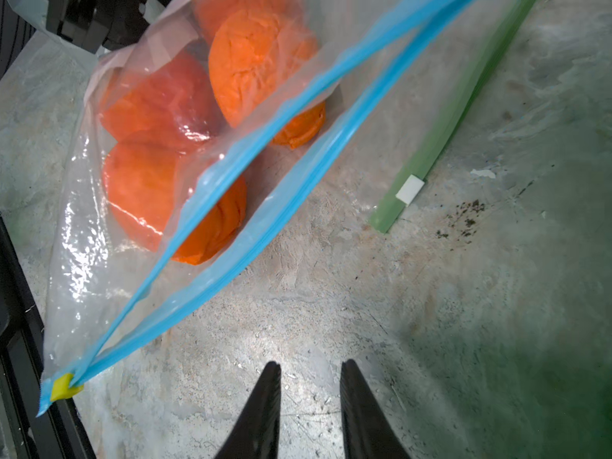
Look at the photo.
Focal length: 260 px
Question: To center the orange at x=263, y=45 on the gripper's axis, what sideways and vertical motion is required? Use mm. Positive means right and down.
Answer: -21, -105

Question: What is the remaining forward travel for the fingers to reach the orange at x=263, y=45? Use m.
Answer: 0.083

